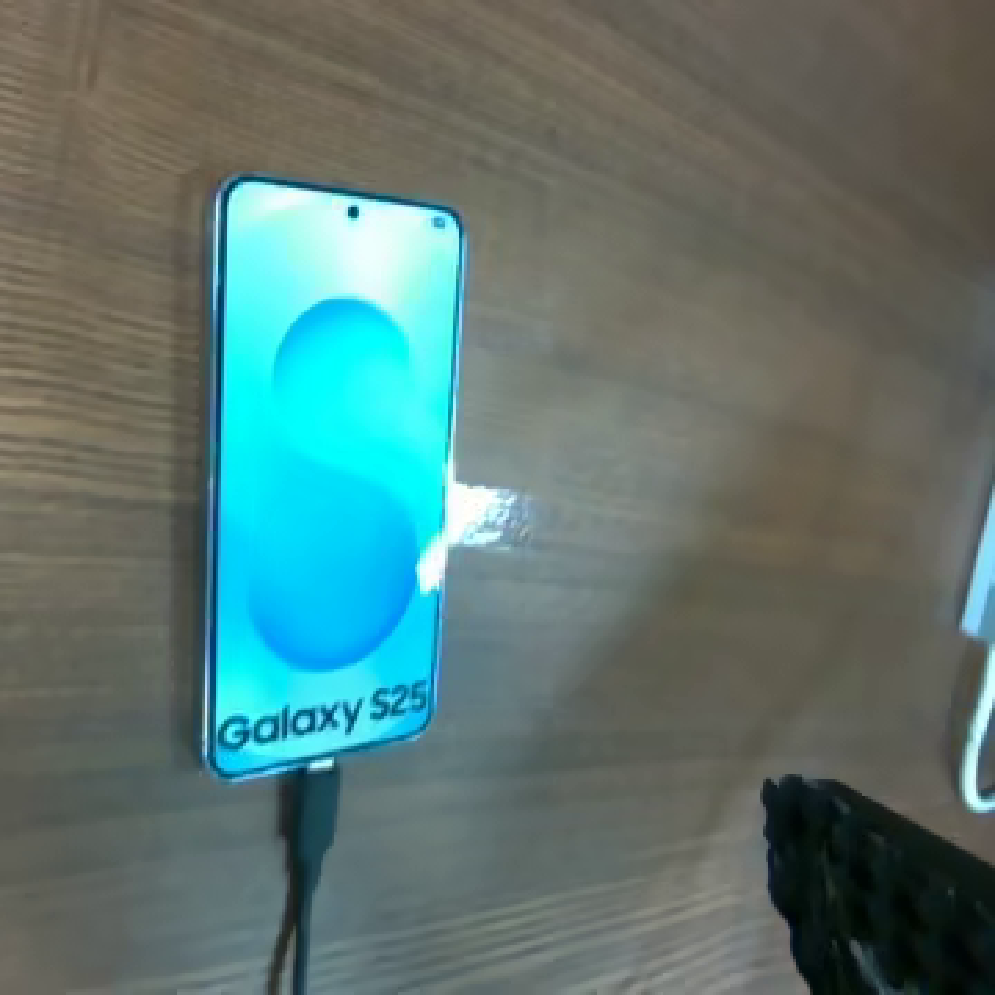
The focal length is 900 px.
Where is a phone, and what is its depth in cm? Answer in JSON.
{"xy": [335, 313], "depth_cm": 21.7}
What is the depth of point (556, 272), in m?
0.268
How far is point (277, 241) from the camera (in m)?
0.206
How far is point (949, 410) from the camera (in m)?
0.430
